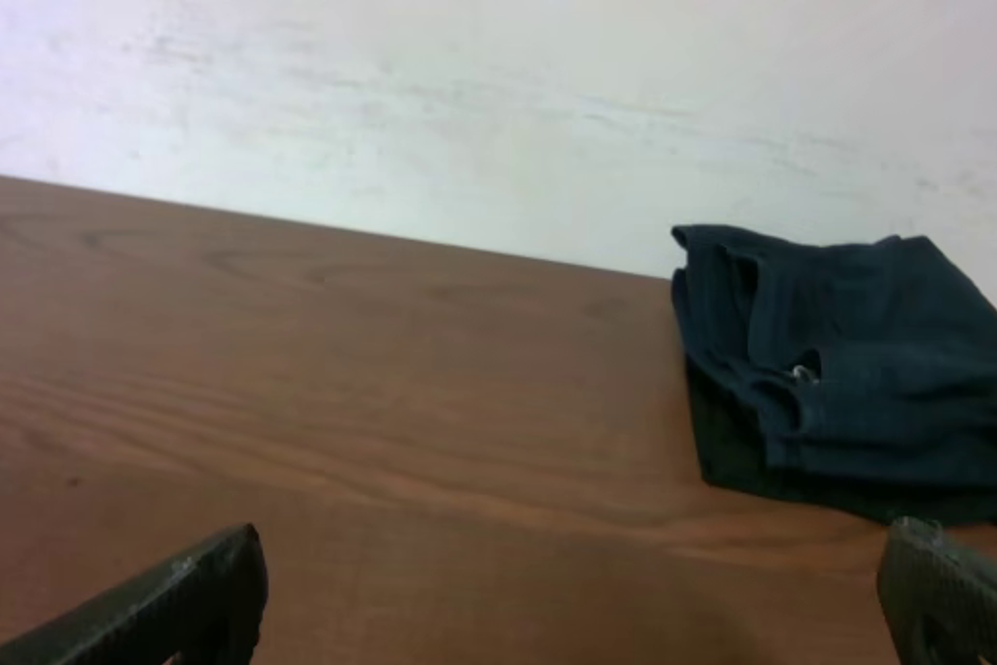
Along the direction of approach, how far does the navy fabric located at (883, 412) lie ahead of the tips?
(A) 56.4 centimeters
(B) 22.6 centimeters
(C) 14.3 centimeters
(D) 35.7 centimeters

(B)

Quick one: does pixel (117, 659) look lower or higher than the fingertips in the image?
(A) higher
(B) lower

(B)

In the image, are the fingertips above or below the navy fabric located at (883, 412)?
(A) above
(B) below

(B)

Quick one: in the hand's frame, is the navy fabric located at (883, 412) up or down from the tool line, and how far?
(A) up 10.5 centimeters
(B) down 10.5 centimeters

(B)

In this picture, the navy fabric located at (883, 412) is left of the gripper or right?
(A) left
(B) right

(B)

